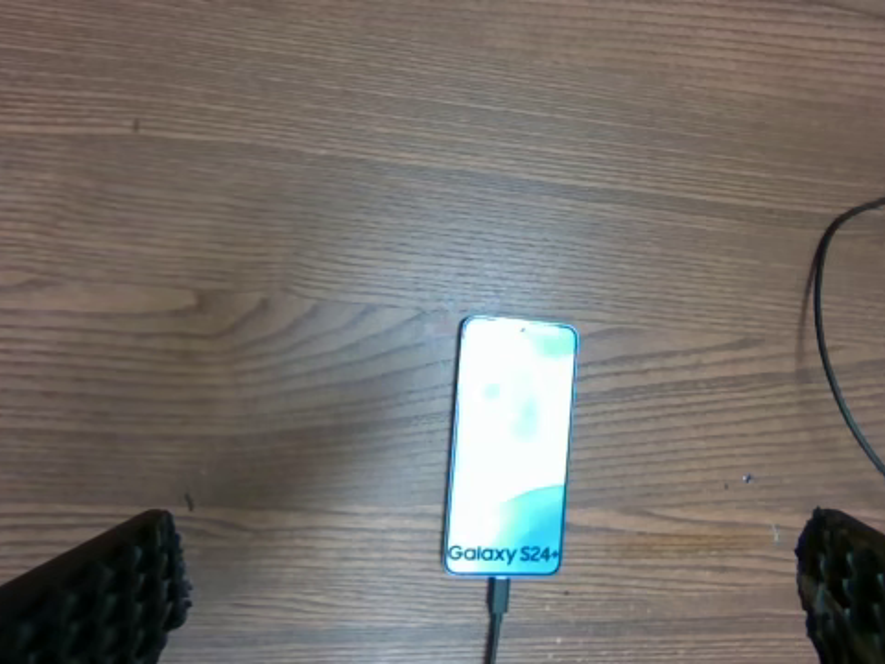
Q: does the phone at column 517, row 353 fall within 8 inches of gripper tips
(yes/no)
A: no
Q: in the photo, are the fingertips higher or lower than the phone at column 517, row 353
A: lower
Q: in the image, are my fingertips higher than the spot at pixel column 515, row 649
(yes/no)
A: yes
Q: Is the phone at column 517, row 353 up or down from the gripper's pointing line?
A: down
